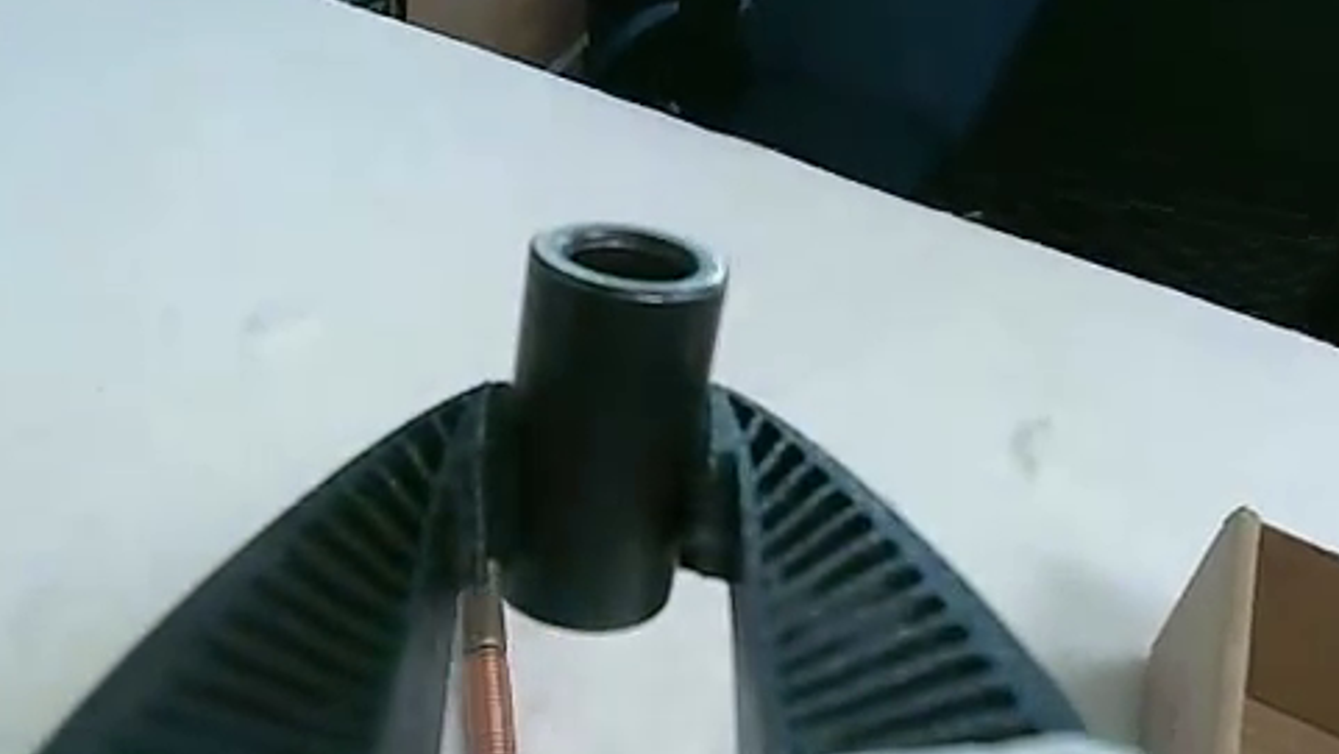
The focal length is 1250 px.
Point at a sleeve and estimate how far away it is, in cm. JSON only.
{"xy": [619, 326], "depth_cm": 11.3}
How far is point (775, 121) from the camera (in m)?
0.574
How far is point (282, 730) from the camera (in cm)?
8.5
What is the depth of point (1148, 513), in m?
0.376
